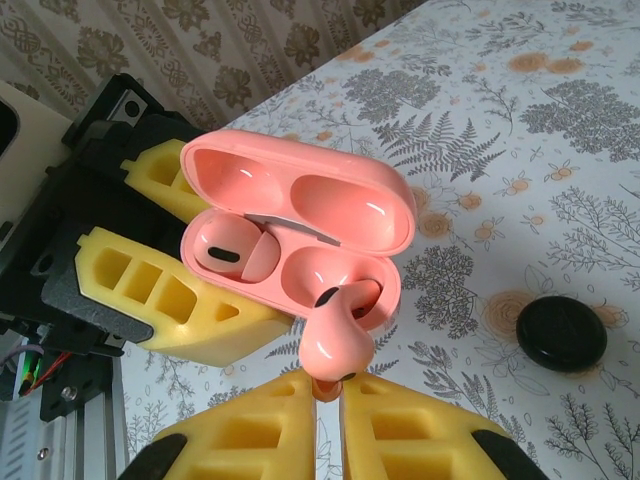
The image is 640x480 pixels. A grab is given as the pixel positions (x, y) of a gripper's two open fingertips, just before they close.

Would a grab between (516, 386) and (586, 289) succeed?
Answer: Yes

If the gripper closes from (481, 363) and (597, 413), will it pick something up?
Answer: No

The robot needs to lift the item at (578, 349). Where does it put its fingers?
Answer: [[500, 324], [627, 356]]

